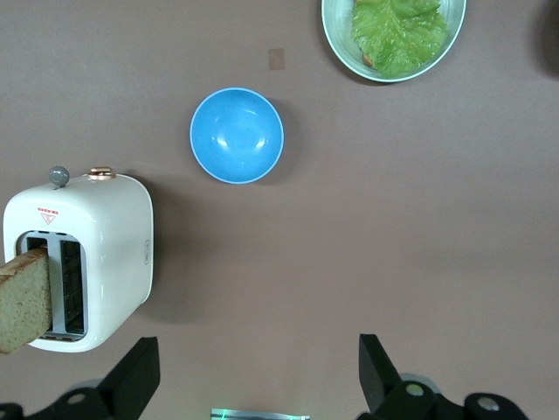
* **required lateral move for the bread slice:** left
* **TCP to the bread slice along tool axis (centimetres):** 22.8
